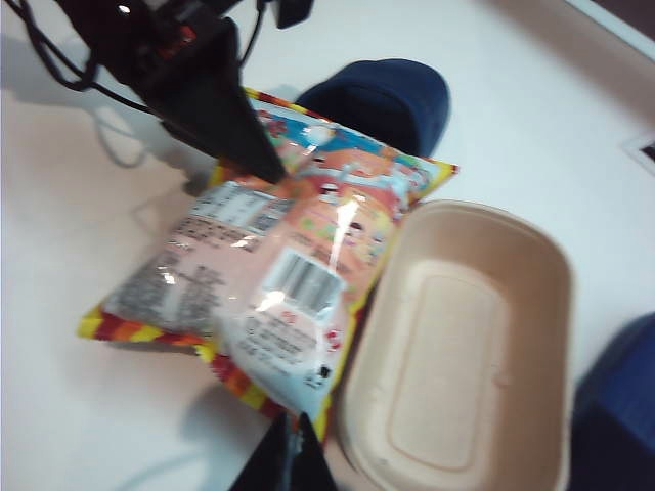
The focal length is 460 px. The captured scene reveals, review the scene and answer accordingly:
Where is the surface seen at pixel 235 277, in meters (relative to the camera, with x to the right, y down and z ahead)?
(-0.046, 0.016, 0.219)

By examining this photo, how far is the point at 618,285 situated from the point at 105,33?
36.6 centimetres

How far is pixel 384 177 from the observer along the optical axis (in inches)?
10.25

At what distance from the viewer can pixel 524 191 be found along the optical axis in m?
0.39

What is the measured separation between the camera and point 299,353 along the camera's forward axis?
0.21 m

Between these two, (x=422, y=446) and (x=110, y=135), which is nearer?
(x=422, y=446)

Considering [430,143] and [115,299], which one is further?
[430,143]

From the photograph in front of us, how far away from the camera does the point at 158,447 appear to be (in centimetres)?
25.2

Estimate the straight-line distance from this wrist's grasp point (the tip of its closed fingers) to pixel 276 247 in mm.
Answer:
135

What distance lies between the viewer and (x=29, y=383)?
26.5 cm

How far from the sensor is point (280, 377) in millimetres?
209

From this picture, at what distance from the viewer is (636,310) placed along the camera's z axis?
332mm

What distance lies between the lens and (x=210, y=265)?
0.731 feet

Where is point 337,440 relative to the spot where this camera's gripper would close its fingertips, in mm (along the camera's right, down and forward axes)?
(11, 73, 167)

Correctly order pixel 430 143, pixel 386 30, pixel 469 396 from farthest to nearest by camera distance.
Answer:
pixel 386 30 → pixel 430 143 → pixel 469 396

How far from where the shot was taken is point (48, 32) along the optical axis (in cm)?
45.4

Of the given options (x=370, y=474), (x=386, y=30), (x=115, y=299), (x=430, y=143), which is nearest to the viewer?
(x=370, y=474)

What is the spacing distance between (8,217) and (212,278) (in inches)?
8.07

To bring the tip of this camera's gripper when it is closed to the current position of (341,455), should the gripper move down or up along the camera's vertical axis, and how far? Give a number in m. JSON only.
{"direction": "down", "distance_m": 0.080}

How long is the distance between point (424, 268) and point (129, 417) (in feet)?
0.68

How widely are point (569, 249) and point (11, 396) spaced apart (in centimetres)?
38.2

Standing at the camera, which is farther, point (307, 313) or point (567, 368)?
point (567, 368)

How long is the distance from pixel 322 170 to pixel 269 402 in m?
0.12

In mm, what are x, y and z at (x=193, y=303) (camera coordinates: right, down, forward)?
(-66, 28, 220)

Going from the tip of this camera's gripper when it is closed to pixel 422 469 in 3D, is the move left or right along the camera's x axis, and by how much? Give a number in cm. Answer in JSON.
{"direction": "right", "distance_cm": 5.7}

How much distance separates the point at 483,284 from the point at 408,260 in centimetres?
5.6

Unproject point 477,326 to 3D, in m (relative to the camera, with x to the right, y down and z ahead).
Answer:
(0.096, 0.055, 0.310)
